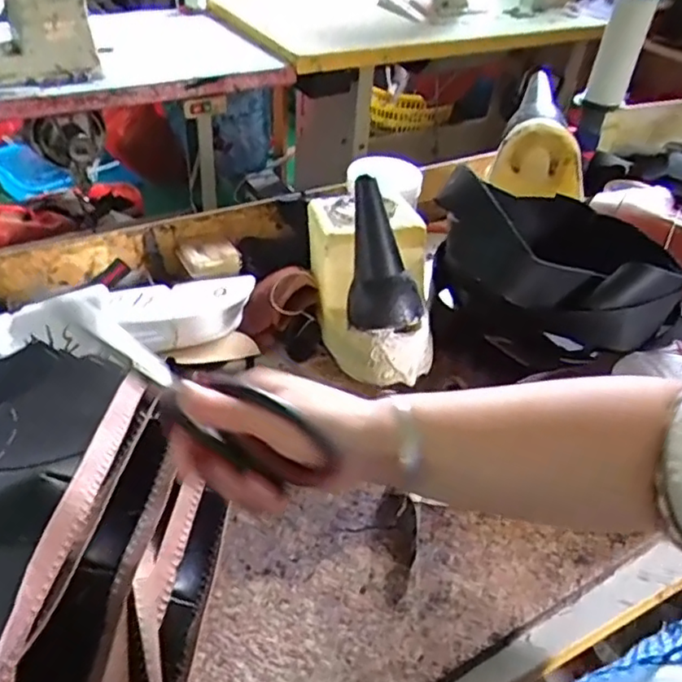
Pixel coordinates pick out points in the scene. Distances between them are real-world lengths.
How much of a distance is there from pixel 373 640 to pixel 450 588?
0.222 ft

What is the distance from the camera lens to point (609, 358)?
55.0 centimetres

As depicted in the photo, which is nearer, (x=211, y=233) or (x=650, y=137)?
(x=211, y=233)

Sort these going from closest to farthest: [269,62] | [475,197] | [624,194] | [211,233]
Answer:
1. [475,197]
2. [211,233]
3. [624,194]
4. [269,62]

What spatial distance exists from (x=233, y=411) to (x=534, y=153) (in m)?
0.494

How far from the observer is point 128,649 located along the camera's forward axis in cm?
35.1

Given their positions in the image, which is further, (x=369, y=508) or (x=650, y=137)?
(x=650, y=137)

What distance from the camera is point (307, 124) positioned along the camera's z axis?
2066 millimetres

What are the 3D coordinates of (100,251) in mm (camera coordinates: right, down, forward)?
(-265, -99, 696)

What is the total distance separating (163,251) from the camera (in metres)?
0.731

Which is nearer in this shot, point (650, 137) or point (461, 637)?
point (461, 637)

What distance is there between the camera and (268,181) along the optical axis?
2.126m

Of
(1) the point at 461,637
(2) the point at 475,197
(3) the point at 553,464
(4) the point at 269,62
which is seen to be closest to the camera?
(3) the point at 553,464

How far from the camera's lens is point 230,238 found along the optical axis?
760 mm

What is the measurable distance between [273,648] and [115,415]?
181 mm

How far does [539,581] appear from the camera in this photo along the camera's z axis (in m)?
0.455

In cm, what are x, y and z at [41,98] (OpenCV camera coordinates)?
(-58.3, -47.2, 122.6)

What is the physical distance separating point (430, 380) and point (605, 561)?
0.215 meters

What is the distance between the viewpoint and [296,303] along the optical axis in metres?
0.671

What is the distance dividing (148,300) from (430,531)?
370 mm

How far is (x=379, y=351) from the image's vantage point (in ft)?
1.839

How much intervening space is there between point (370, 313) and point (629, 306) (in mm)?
216

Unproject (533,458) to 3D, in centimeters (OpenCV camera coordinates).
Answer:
(11.1, 6.8, 36.4)
